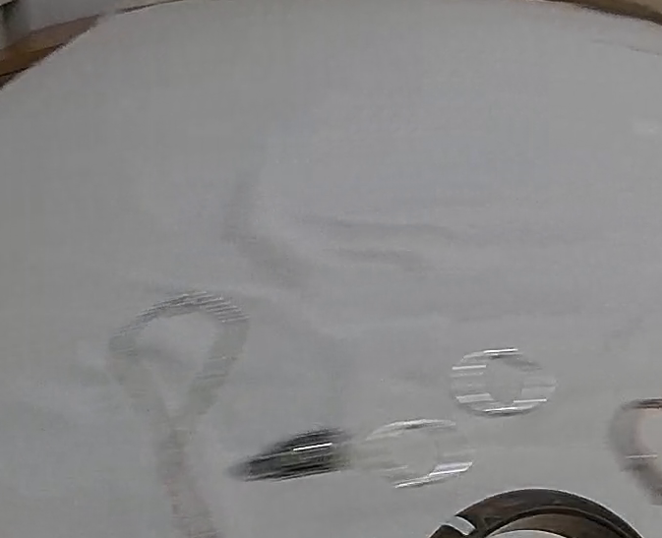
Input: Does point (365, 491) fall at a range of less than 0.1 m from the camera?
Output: No
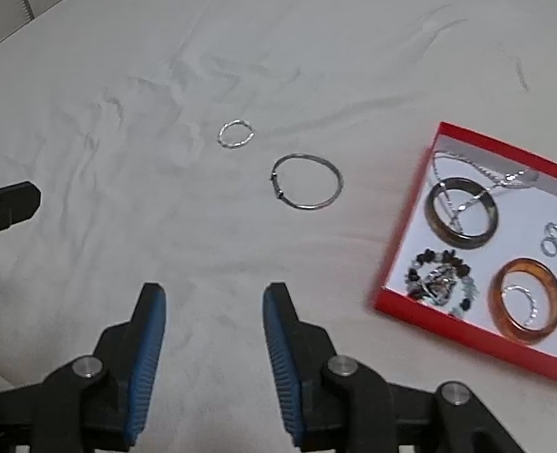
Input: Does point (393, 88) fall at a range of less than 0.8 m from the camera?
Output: Yes
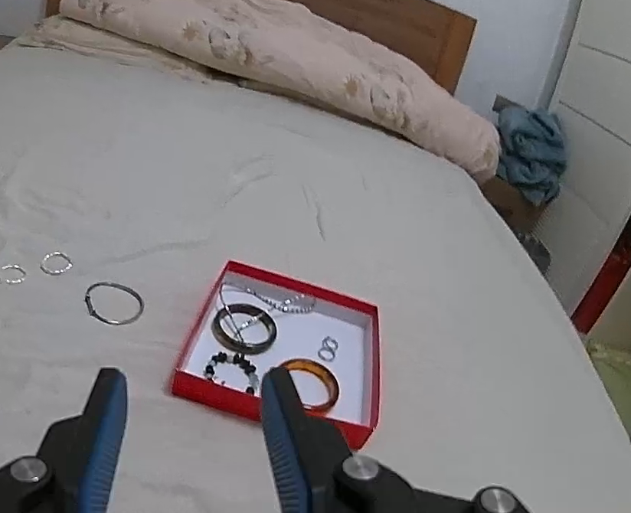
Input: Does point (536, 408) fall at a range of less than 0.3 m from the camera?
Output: No
